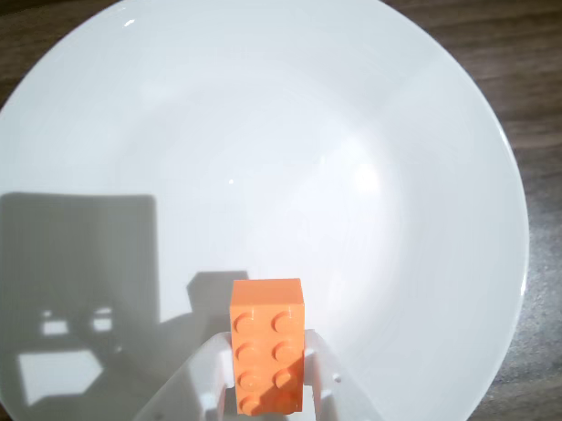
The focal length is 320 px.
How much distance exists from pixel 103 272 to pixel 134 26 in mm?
98

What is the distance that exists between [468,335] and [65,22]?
8.48 inches

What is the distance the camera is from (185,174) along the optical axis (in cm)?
13.0

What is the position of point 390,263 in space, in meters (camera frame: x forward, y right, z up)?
(0.117, 0.039, -0.019)

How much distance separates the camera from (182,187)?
12.9cm

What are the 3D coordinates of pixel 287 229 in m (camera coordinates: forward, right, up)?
(0.125, 0.003, -0.007)

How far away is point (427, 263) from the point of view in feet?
0.37

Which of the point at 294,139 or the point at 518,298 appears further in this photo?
the point at 294,139

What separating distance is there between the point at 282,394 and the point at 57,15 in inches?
7.66

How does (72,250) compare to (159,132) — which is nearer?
(72,250)

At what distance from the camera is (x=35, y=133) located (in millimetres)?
115

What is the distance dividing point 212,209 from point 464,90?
10.5 centimetres

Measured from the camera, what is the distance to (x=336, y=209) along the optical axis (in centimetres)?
12.7

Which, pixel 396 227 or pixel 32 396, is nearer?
pixel 32 396

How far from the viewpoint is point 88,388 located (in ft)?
0.30

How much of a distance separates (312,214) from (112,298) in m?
0.08

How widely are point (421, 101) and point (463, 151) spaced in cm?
2.5

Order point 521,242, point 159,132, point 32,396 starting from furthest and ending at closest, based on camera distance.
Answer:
point 159,132 → point 521,242 → point 32,396

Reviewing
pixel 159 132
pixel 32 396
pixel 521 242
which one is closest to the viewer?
pixel 32 396

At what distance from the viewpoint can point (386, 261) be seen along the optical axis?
0.387 feet

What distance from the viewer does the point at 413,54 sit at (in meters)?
0.13

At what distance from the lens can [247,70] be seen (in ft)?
0.45

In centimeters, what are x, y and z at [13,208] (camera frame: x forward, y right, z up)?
(10.6, -9.5, 0.1)
